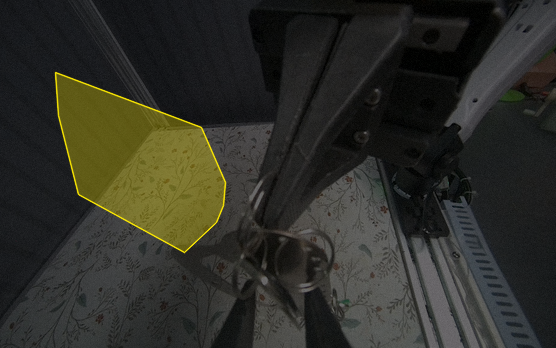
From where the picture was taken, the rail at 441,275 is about 12.2 inches away.
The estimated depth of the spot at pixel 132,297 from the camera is 14.1 inches.
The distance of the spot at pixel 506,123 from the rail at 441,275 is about 16.8 inches.
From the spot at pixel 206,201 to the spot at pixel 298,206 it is 17.0 inches.
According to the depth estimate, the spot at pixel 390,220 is 14.8 inches from the camera.
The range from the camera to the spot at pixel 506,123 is 18.9 inches.
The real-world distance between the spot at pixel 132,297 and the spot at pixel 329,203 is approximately 15.8 inches.
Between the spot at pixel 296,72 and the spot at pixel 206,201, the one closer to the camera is the spot at pixel 296,72.
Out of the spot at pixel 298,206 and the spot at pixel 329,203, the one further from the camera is the spot at pixel 329,203.
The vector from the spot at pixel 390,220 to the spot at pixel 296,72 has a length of 15.0 inches.
